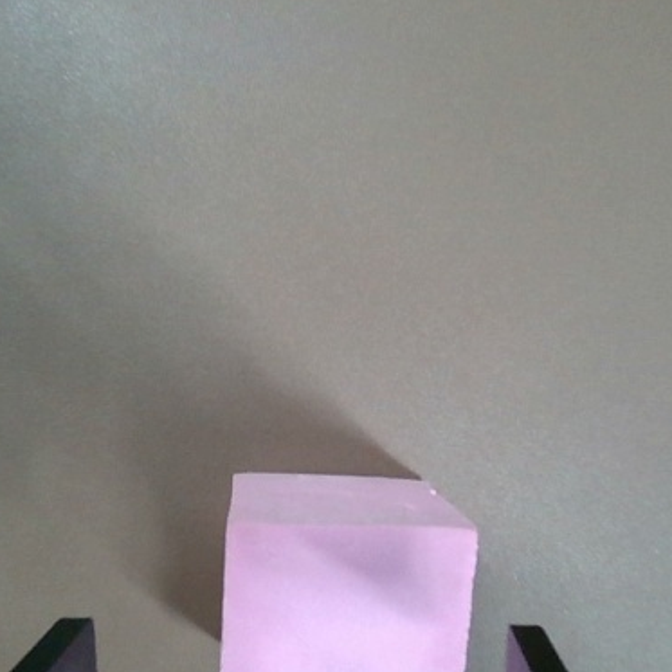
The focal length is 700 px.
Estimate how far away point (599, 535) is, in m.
0.242
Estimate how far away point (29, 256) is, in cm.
21.2
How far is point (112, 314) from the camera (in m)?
0.216
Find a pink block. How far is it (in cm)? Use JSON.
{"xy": [350, 572], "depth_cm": 16.7}
